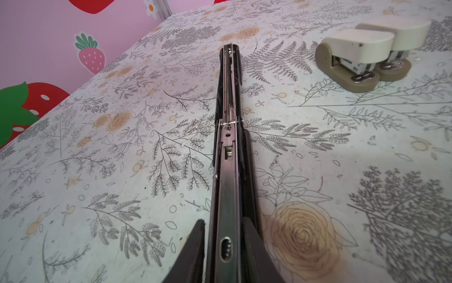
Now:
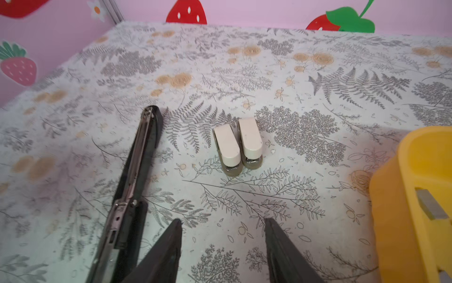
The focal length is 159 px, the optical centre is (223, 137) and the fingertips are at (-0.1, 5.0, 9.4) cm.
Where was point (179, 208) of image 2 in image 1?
[295, 133]
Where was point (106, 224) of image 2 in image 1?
[216, 143]
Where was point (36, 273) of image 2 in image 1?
[128, 209]
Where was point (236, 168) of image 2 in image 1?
[370, 79]
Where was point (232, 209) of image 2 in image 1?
[384, 124]
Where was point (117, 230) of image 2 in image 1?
[232, 145]
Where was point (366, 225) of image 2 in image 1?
out of view
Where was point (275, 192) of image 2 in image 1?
out of view
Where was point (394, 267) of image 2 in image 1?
out of view
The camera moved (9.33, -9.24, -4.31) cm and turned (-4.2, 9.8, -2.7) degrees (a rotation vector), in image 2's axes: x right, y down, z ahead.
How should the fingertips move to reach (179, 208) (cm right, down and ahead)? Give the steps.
Match in image 1: (295, 133)
Lens distortion: small
With the camera's turn undone = (295, 133) rotated by (4.2, -9.8, 2.7) degrees = (265, 124)
Shift in x = 265 - 179 = 86 px
Pixels from centre = 265 - 223 = 42 px
Depth = (focal length * move right - pixels from centre * move ahead) / shift = (159 * 9.33 - 42 * (-4.31)) / 86 = (1483.47 - (-181.02)) / 86 = 1664.49 / 86 = 19.4 cm
Right of the camera: about -5.4 cm
Down from the camera: about 8.1 cm
Offset = (right, down, depth) - fingertips = (-5.4, 8.1, 19.4) - (-0.1, 5.0, 9.4) = (-5.3, 3.1, 10.0) cm
Between the fingers? no
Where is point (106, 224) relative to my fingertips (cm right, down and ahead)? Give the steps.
Match in image 1: (216, 143)
Lens distortion: small
With the camera's turn undone = (216, 143) rotated by (4.2, -9.8, 2.7) degrees = (188, 130)
Shift in y = 130 - 224 = -94 px
Pixels from centre = 130 - 137 = -7 px
Depth = (focal length * move down - pixels from centre * move ahead) / shift = (159 * (-9.24) - (-7) * (-4.31)) / (-94) = (-1469.16 - 30.17) / (-94) = -1499.33 / (-94) = 16.0 cm
Right of the camera: about -11.8 cm
Down from the camera: about 8.3 cm
Offset = (right, down, depth) - fingertips = (-11.8, 8.3, 16.0) - (-0.1, 5.0, 9.4) = (-11.7, 3.3, 6.6) cm
Between the fingers? no
